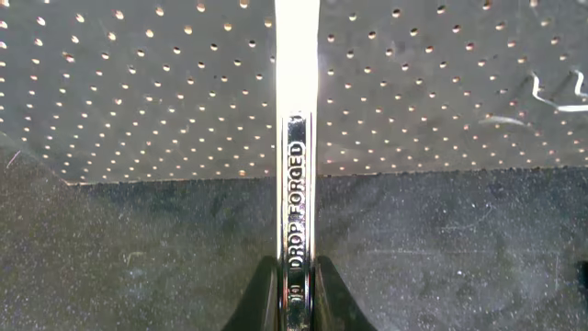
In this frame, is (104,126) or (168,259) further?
(168,259)

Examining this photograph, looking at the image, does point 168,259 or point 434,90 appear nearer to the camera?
point 434,90

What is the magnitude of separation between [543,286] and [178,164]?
1.134 ft

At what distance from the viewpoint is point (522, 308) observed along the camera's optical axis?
239 mm

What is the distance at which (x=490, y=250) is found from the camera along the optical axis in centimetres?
26.3

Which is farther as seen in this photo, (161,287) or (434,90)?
(161,287)

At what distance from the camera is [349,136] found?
0.266 metres

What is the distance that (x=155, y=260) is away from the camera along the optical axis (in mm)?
289

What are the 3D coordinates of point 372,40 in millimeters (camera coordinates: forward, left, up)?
(191, -54, 81)

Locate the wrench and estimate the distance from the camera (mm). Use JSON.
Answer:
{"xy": [296, 183], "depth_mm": 78}

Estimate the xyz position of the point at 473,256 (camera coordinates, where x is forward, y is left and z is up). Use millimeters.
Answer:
(262, -164, -80)

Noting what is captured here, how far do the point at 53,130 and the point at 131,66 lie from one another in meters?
0.122

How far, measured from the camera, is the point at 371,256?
0.886ft

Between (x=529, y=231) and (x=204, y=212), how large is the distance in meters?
0.309

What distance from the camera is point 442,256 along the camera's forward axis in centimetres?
26.5

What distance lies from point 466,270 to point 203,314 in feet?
0.763

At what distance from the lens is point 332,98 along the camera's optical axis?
0.231 meters

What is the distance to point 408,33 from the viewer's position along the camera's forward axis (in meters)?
0.187
